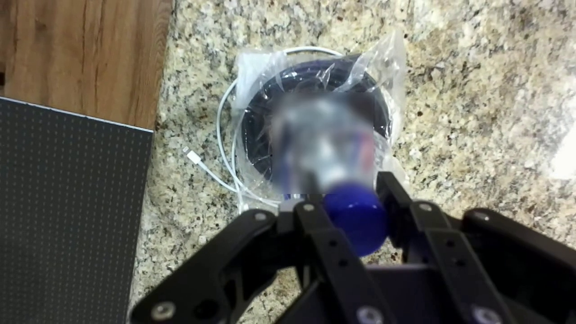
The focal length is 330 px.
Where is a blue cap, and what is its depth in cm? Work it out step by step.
Position in the image: (357, 220)
Edge pixels: (338, 187), (381, 245)
Apparent size = sqrt((381 - 338)^2 + (245 - 187)^2) = 72 px
Actual size: about 3.3 cm
Distance from the camera = focal length * actual size / apparent size = 330 * 3.3 / 72 = 15.1 cm
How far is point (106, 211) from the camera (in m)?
1.235
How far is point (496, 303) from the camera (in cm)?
7.2
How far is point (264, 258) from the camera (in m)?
0.117
